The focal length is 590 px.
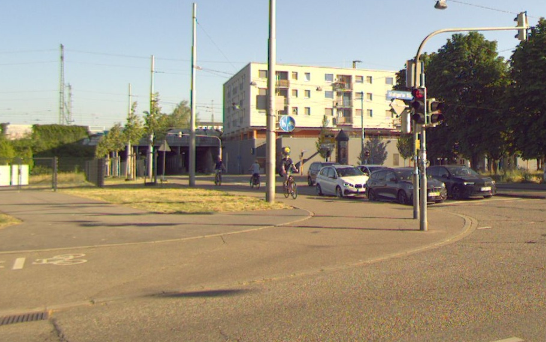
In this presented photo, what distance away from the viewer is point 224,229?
43.1ft

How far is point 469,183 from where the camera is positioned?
924 inches

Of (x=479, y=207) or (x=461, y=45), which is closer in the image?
(x=479, y=207)

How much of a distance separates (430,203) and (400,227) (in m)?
7.57

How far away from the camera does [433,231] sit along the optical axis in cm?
1229

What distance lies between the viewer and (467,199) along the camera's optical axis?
69.3 feet

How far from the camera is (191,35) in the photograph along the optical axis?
117ft

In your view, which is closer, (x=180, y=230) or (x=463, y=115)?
(x=180, y=230)

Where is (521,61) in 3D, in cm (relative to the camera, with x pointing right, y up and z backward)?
(2076, 879, -4644)

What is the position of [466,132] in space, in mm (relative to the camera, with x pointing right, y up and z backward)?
(18385, 3439, -54168)

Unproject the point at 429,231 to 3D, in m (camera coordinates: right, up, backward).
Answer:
(3.32, -1.26, -12.29)

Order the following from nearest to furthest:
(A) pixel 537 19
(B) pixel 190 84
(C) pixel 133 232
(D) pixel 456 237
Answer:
(D) pixel 456 237
(C) pixel 133 232
(B) pixel 190 84
(A) pixel 537 19

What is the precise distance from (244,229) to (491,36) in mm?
46622

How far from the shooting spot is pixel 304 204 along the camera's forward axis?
18905 mm

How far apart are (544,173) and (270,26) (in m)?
25.9

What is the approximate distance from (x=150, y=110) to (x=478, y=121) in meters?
29.6

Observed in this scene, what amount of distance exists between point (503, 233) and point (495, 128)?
55312mm

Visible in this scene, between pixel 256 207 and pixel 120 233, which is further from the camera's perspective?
pixel 256 207

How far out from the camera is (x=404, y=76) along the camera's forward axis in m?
16.1

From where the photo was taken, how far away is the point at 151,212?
672 inches

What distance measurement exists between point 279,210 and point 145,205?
4.95 meters

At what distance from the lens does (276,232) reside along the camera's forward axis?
12.6 metres

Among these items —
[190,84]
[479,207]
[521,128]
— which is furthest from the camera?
[521,128]
